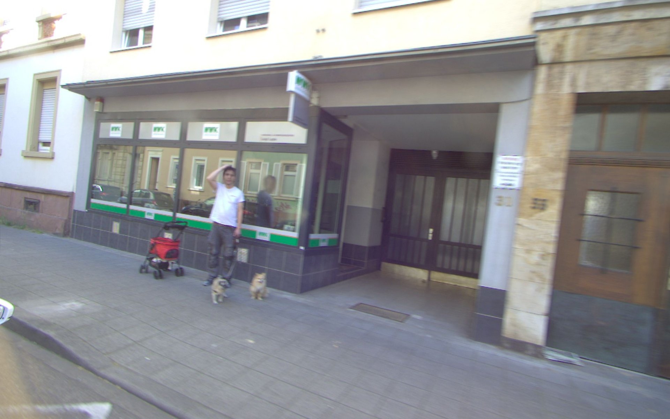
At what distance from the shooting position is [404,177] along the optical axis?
9.81 metres

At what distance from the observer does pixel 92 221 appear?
25.7 ft

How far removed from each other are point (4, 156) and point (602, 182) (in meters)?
13.8

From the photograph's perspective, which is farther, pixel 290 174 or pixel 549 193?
pixel 290 174

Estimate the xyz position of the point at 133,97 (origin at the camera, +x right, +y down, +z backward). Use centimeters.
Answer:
(-431, -248, -732)

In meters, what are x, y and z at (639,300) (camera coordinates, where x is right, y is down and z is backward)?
(3.37, 0.88, -3.84)

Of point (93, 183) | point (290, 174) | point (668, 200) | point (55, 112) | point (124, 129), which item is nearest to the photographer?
point (668, 200)

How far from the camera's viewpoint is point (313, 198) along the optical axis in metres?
5.38

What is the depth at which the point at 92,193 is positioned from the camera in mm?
7928

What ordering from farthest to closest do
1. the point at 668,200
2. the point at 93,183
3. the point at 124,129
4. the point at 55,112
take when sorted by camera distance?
the point at 55,112, the point at 93,183, the point at 124,129, the point at 668,200

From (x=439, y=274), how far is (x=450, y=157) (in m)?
2.62

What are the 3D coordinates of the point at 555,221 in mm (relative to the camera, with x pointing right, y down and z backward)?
(2449, 33, -3858)

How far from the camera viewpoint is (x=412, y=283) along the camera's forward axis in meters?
7.85

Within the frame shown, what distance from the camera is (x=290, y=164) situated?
466 inches

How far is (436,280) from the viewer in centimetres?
804

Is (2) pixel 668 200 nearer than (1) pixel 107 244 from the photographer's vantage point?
Yes

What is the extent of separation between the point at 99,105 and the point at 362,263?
6834 mm

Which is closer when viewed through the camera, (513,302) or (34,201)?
(513,302)

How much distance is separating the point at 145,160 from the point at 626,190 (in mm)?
10261

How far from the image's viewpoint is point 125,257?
682 cm

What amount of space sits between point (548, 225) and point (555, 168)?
62 centimetres

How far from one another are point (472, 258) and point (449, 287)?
0.82m

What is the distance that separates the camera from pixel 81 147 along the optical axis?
8.10 metres
